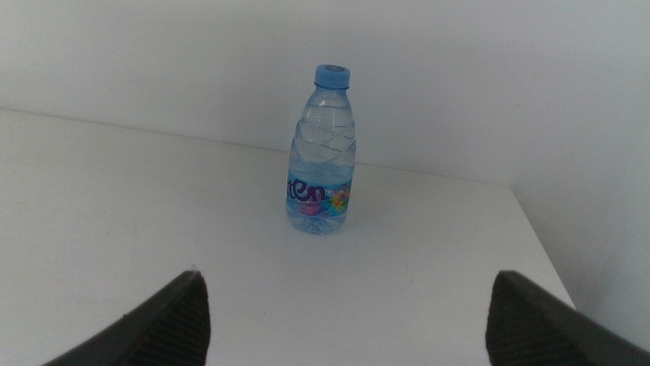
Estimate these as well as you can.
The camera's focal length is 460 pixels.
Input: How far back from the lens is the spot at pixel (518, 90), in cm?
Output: 58.7
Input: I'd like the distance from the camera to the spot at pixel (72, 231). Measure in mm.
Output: 423
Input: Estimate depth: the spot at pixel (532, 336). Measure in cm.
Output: 9.6
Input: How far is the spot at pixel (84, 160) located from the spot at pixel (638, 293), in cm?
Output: 67.4
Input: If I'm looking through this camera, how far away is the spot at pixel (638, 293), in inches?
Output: 21.5
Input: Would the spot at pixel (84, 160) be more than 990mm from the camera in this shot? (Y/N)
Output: N
